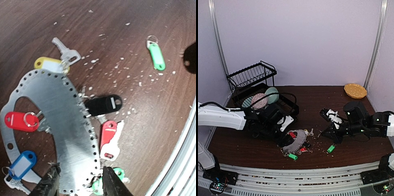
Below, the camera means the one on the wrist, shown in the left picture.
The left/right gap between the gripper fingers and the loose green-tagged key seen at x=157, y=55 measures 12.4 cm to the right.
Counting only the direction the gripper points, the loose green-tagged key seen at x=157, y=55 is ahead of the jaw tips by 14.7 cm.
